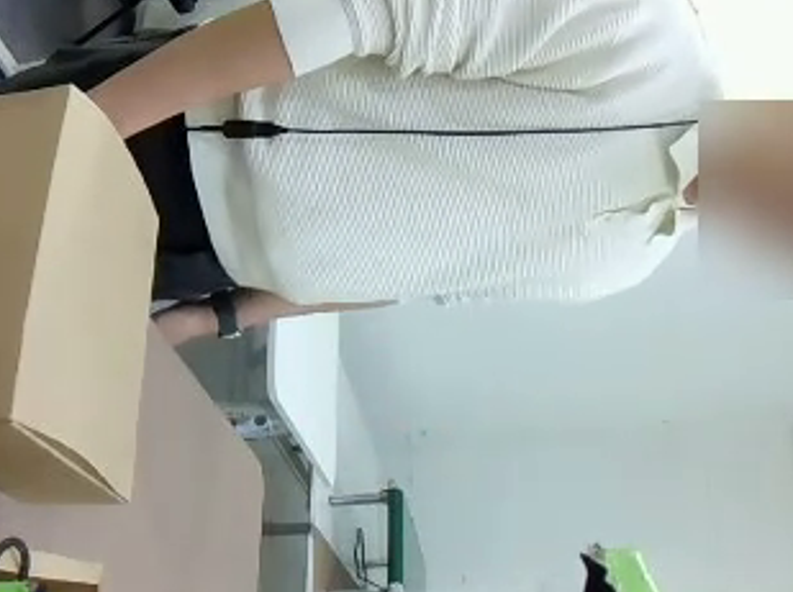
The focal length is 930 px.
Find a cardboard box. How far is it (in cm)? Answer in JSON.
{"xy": [24, 362], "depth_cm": 52.5}
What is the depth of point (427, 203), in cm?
94.5
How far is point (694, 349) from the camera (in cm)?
336.6
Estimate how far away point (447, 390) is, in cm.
372.9
